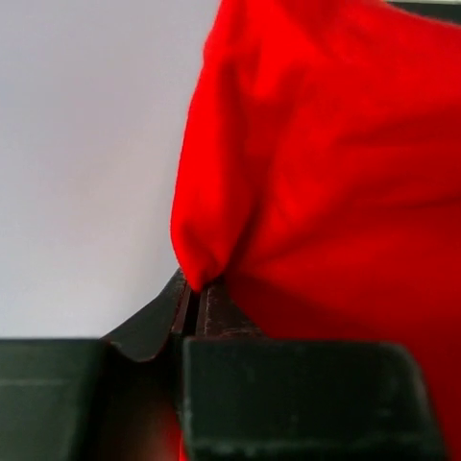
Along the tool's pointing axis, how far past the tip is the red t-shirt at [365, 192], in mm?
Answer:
16 millimeters
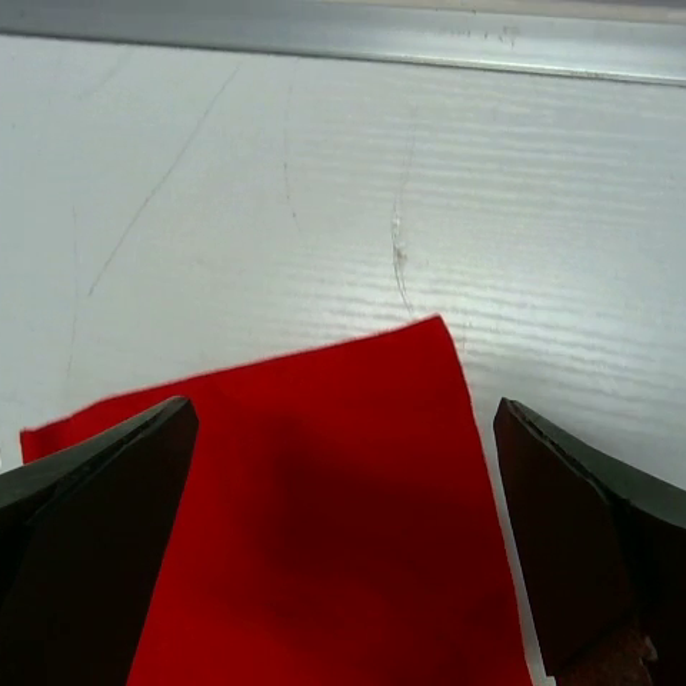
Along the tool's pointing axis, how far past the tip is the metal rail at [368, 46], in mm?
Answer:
121 millimeters
